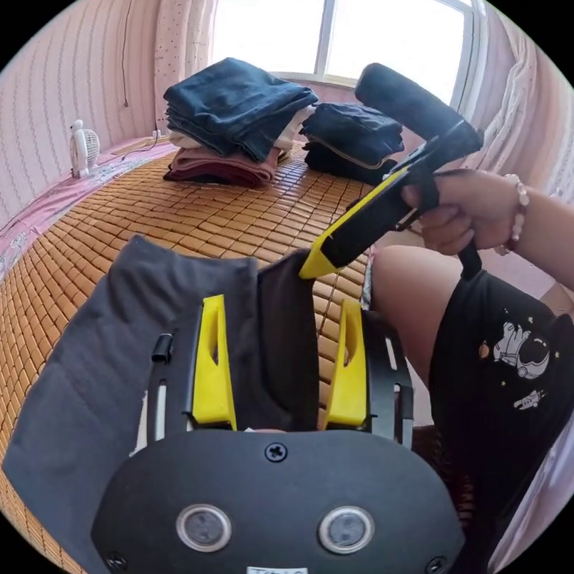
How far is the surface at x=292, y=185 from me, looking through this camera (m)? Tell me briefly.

Around 0.496m.

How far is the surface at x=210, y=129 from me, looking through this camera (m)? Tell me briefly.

Around 0.337m.

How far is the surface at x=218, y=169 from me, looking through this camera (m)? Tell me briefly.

Around 0.431m.

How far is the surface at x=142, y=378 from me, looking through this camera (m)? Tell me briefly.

Around 0.169m.

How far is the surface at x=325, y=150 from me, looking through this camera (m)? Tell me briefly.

Around 0.534m.

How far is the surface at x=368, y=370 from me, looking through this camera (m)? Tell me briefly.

Around 0.075m.

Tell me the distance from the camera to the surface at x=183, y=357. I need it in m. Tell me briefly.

About 0.077m.

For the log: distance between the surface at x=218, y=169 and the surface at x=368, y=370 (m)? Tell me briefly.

~0.522m

